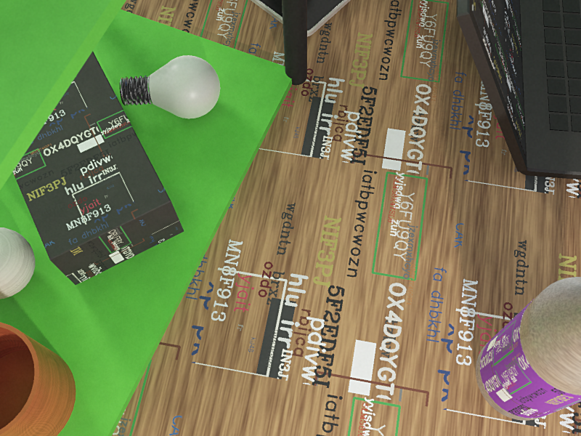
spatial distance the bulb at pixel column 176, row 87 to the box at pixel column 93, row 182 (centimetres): 11.1
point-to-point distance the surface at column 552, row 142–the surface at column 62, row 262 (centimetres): 42.3
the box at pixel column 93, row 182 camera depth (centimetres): 52.4
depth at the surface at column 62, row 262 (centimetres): 51.2
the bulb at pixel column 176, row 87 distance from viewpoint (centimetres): 57.2
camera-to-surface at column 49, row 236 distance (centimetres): 50.7
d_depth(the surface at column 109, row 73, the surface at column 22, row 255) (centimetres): 11.5
